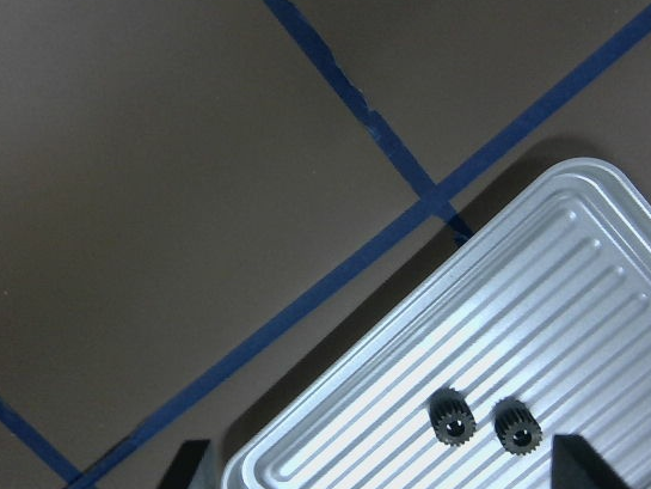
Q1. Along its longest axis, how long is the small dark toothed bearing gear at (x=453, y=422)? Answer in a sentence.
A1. End to end, the small dark toothed bearing gear at (x=453, y=422) spans about 1.1 in.

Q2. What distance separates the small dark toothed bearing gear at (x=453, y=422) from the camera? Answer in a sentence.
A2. The small dark toothed bearing gear at (x=453, y=422) has a depth from the camera of 11.4 in.

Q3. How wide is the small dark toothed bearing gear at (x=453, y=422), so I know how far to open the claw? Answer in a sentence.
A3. Measured across, the small dark toothed bearing gear at (x=453, y=422) comes to 0.8 in.

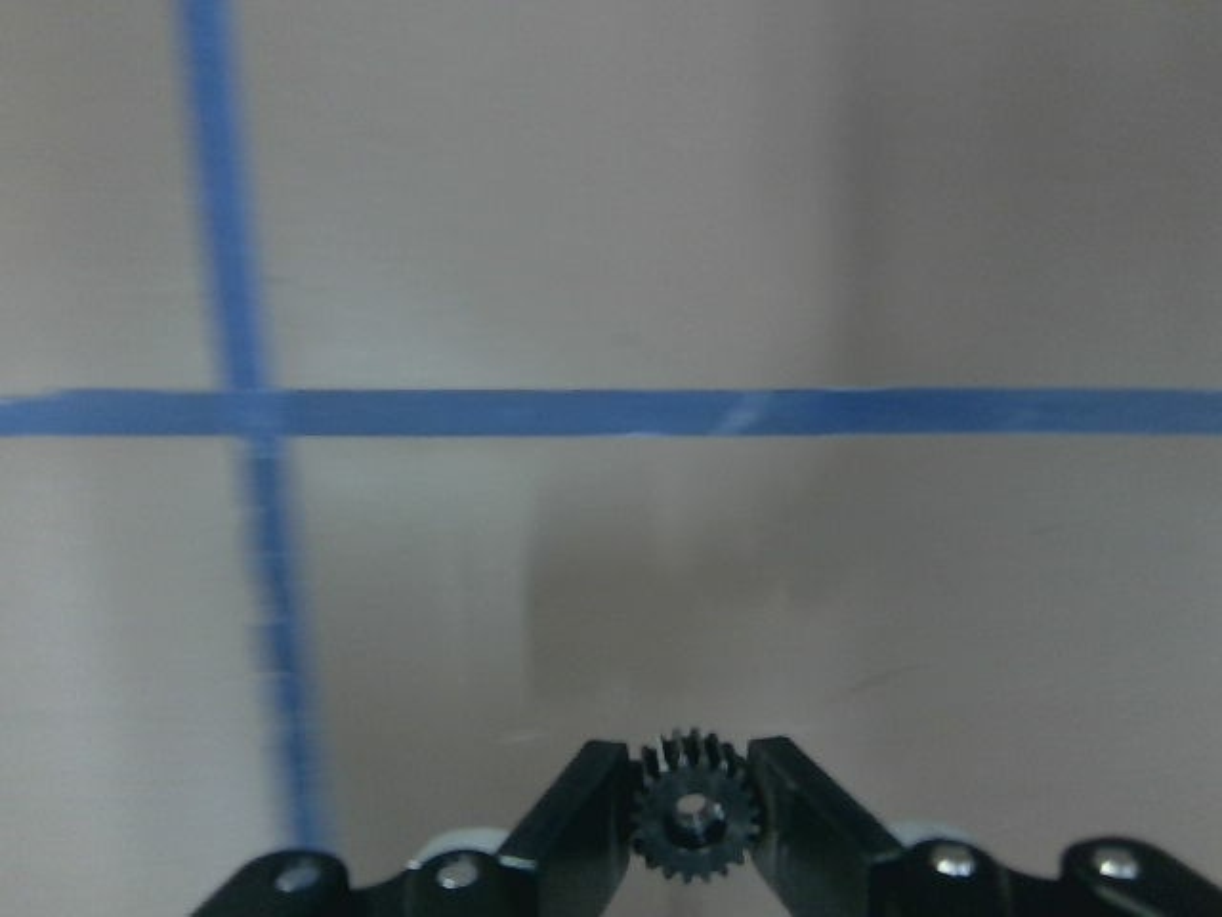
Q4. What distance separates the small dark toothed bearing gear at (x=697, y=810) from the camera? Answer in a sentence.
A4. The small dark toothed bearing gear at (x=697, y=810) has a depth from the camera of 5.2 in.

